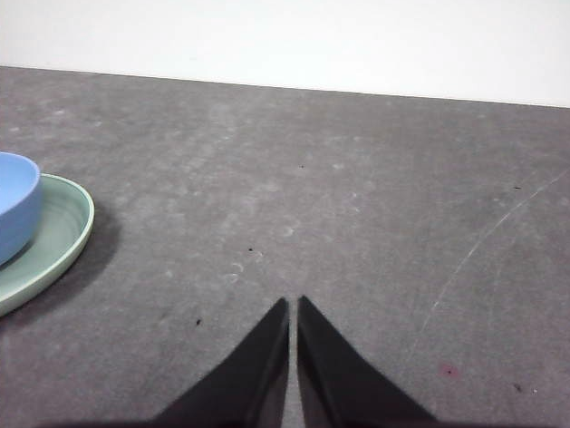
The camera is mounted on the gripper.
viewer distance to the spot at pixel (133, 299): 28.7cm.
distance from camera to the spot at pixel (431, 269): 32.0cm.
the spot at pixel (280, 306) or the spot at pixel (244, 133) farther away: The spot at pixel (244, 133).
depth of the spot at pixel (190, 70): 73.0cm.
